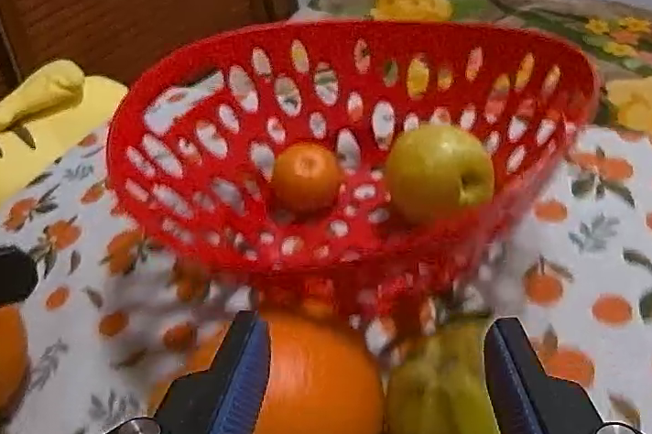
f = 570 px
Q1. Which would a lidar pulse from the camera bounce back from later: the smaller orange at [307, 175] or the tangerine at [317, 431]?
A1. the smaller orange

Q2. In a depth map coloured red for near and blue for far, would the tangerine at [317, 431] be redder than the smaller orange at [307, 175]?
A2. yes

